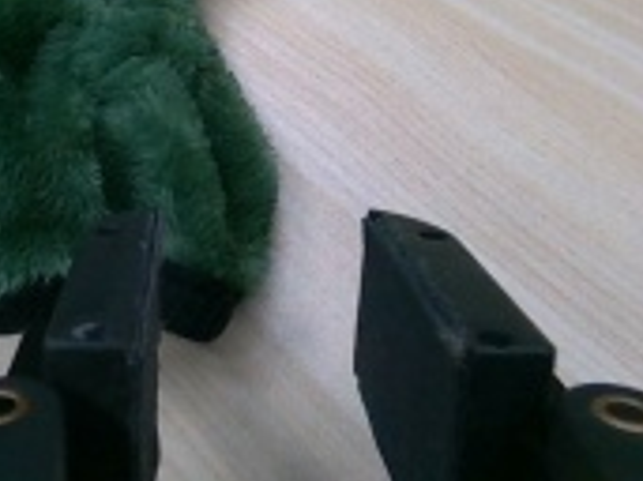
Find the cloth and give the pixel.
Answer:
[69, 84]

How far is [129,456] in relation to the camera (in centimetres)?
7.1

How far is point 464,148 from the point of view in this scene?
167 mm

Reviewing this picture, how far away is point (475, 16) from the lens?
183 millimetres

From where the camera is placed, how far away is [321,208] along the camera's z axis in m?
0.159

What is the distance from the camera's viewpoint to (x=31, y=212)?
0.106 metres

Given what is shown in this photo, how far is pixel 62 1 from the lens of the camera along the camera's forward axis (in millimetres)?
144

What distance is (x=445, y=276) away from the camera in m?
0.083

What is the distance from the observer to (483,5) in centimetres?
18.5

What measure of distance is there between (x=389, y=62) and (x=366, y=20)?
0.50 inches

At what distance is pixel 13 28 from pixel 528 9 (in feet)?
0.361

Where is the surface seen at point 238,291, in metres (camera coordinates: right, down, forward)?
(-0.015, 0.009, 0.145)

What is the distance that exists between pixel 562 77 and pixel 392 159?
0.040m

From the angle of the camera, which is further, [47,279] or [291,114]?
[291,114]

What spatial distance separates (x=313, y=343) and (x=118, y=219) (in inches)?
2.54

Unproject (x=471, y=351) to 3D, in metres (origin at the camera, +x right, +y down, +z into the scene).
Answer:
(0.012, 0.009, 0.073)

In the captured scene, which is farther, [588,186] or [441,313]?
[588,186]

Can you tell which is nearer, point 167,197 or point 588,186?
point 167,197
